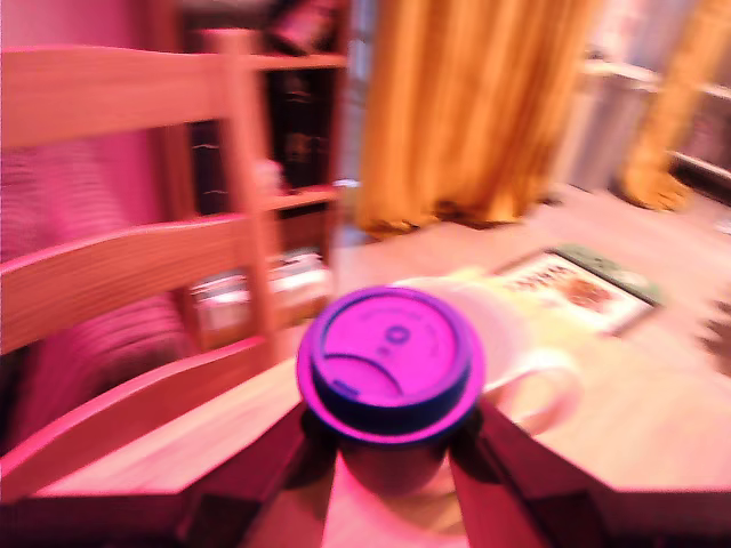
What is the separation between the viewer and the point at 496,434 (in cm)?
9.5

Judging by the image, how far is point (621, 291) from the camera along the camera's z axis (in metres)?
1.755

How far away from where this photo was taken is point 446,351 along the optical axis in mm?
93

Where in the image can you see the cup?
(521, 360)

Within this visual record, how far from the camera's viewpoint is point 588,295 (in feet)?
5.631

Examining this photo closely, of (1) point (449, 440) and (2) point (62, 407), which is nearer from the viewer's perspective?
(1) point (449, 440)

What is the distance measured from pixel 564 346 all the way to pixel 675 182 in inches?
97.12

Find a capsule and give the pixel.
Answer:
(392, 362)

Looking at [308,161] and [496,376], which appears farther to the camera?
[308,161]

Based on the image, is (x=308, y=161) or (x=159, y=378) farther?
(x=308, y=161)

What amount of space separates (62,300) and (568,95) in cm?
185.9

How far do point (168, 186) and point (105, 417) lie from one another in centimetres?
83.0

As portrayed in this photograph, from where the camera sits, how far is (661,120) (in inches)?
86.34

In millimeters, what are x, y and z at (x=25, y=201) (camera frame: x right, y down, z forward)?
(-450, -101, 678)

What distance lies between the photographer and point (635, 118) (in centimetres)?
225.8

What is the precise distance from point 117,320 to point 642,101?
2337 millimetres

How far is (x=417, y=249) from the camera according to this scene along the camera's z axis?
1872mm

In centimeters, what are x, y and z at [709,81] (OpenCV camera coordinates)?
(145.0, -84.1, 219.8)

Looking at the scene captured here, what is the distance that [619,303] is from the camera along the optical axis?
1695 millimetres
